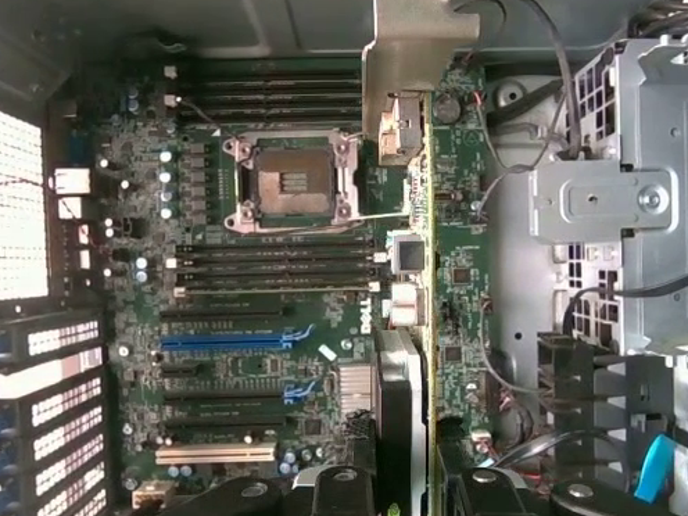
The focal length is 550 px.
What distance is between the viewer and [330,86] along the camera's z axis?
405 mm

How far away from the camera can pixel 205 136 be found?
1.344 ft

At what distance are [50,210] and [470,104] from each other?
30.5 cm

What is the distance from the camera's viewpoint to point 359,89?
404 millimetres

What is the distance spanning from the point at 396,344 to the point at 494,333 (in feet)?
0.942

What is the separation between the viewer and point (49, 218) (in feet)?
1.239

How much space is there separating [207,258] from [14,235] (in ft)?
0.395

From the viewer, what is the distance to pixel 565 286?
409 millimetres

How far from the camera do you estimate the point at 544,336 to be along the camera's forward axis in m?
0.346

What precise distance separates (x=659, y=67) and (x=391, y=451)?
0.274m

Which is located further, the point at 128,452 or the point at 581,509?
the point at 128,452

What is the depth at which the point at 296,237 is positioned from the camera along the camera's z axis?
0.406 meters

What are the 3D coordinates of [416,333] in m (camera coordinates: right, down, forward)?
(0.020, 0.021, 0.150)

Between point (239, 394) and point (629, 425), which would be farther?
point (239, 394)

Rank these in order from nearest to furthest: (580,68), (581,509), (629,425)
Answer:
1. (581,509)
2. (629,425)
3. (580,68)

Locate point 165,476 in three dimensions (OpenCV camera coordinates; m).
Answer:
(-0.133, 0.163, 0.408)

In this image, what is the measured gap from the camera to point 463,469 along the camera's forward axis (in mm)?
114

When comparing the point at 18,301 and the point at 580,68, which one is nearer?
the point at 18,301

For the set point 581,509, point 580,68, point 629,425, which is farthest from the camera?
point 580,68

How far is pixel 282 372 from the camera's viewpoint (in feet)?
1.333

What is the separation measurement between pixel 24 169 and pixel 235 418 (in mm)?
218

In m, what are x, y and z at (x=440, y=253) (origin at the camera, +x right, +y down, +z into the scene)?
(0.072, -0.003, 0.405)

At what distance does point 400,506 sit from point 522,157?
0.342m
